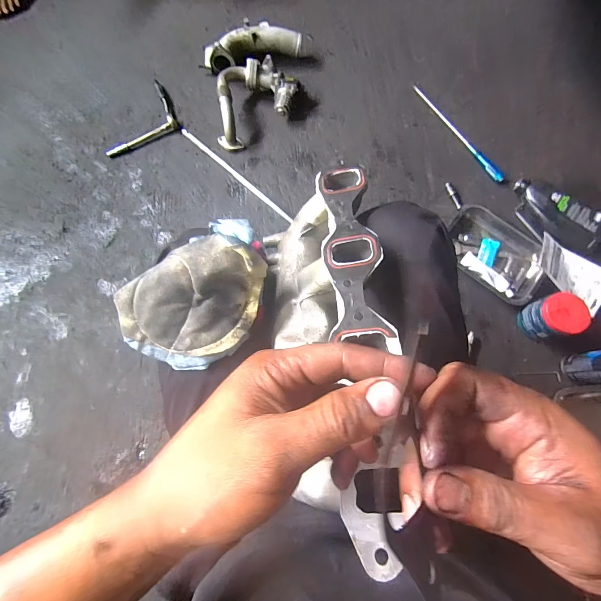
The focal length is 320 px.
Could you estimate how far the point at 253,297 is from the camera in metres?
0.348

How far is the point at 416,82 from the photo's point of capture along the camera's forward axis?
0.992m

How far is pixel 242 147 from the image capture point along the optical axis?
943 mm

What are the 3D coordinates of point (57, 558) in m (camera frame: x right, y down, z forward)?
(-0.123, 0.131, 0.164)

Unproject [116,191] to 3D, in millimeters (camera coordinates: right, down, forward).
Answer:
(-530, -314, 929)

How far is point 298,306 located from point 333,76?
941 millimetres

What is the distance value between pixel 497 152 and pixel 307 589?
1.095m

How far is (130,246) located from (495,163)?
1.050 m

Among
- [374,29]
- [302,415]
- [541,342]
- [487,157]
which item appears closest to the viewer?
[302,415]

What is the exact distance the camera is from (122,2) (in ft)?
3.698

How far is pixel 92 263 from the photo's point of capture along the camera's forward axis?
871 mm

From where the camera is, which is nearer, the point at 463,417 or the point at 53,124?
the point at 463,417

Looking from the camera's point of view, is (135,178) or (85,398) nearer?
(85,398)

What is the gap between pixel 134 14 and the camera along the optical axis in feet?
3.628

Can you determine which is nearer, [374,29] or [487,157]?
[487,157]

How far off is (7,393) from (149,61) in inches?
41.65

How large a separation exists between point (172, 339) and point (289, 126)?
0.847 meters

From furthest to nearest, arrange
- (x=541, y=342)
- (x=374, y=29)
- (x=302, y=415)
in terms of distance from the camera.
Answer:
(x=374, y=29) > (x=541, y=342) > (x=302, y=415)

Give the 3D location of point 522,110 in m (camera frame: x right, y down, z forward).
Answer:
(0.628, -0.538, 0.914)

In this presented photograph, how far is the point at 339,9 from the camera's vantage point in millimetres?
1081

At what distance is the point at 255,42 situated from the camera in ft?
3.131

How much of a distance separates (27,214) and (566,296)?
139.0 cm

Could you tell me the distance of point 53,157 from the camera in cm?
96.5
